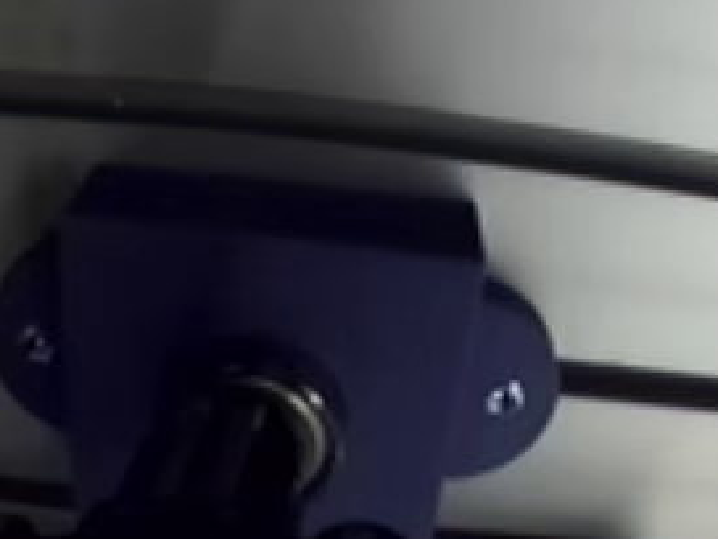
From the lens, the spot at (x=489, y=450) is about 21 cm away.
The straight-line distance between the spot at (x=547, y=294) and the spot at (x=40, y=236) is 10 cm.
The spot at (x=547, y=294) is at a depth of 20 cm.
